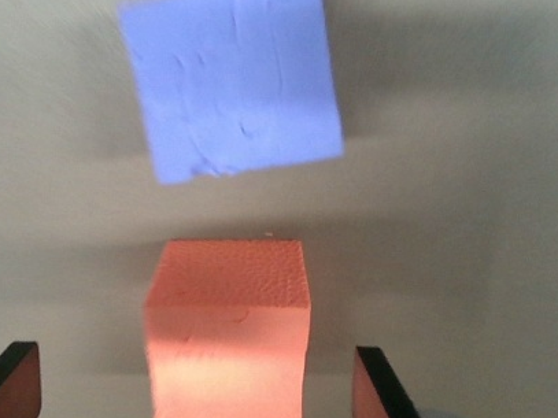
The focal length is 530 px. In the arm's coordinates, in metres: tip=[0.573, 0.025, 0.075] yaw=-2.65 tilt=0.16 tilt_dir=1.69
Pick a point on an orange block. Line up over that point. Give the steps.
Orange block: at (228, 307)
Spot straight below the gripper: (204, 338)
Error right in the image ≈ 0.009 m
Error up in the image ≈ 0.012 m
Image right, in the arm's axes = (cos(yaw), sin(yaw)) = (cos(-2.65), sin(-2.65)) = (-0.882, -0.472)
Image up, in the arm's axes = (-sin(yaw), cos(yaw)) = (0.472, -0.882)
Move = error right × image right + error up × image up = 0.009 × (-0.882, -0.472) + 0.012 × (0.472, -0.882) = (-0.002, -0.015) m
New position = tip + move = (0.573, 0.025) + (-0.002, -0.015) = (0.571, 0.010) m
Distance to move = √((-0.002)² + (-0.015)²) = 0.015 m
Lined up before moving (within 0.02 m)? 0.015 < 0.02, so yes
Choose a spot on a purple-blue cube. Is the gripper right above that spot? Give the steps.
Purple-blue cube: at (231, 54)
Spot straight below the gripper: (204, 338)
Error right in the image ≈ 0.011 m
Error up in the image ≈ 0.097 m
Image right, in the arm's axes = (cos(yaw), sin(yaw)) = (cos(-2.65), sin(-2.65)) = (-0.882, -0.472)
Image up, in the arm's axes = (-sin(yaw), cos(yaw)) = (0.472, -0.882)
Move = error right × image right + error up × image up = 0.011 × (-0.882, -0.472) + 0.097 × (0.472, -0.882) = (0.036, -0.091) m
New position = tip + move = (0.573, 0.025) + (0.036, -0.091) = (0.609, -0.066) m
Distance to move = √(0.036² + (-0.091)²) = 0.098 m
Lined up (within 0.02 m)? 0.098 ≥ 0.02, so no
